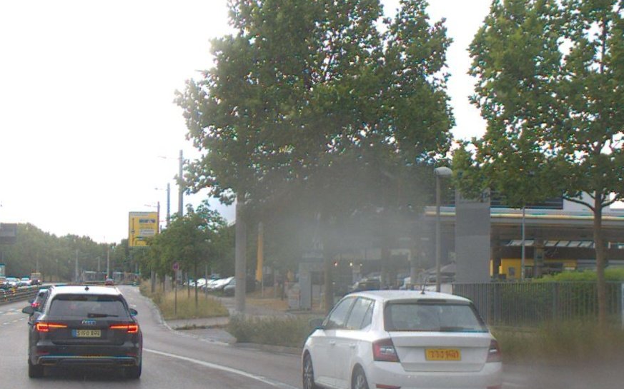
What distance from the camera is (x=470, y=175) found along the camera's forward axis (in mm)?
23053

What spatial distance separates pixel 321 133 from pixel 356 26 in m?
3.78

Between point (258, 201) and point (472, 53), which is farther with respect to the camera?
point (258, 201)

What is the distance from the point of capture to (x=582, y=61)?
21903 mm

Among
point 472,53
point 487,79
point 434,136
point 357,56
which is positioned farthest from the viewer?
point 357,56

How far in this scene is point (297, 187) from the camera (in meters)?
29.4

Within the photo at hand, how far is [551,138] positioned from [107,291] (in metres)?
10.0

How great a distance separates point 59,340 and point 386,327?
19.7ft

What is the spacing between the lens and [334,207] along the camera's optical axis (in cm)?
2923

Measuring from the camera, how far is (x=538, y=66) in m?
21.5

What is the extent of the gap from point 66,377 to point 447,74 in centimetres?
1534

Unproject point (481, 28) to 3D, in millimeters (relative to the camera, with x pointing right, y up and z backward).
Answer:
(3218, 2992, -22404)

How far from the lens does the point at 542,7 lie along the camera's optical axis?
2295cm

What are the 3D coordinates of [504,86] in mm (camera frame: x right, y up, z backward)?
(3459, 1853, -21219)

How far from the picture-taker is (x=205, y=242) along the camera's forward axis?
2431 inches

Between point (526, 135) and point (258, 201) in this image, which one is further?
point (258, 201)

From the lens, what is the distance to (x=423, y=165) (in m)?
32.3

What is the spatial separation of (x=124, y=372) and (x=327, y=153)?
13.8 meters

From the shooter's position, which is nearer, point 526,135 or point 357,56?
point 526,135

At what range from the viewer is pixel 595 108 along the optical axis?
68.7ft

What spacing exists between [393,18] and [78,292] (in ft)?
54.2

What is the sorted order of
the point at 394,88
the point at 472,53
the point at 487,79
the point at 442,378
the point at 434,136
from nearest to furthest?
the point at 442,378 → the point at 487,79 → the point at 472,53 → the point at 434,136 → the point at 394,88

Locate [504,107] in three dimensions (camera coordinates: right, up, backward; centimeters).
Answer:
(366, 157, -2241)
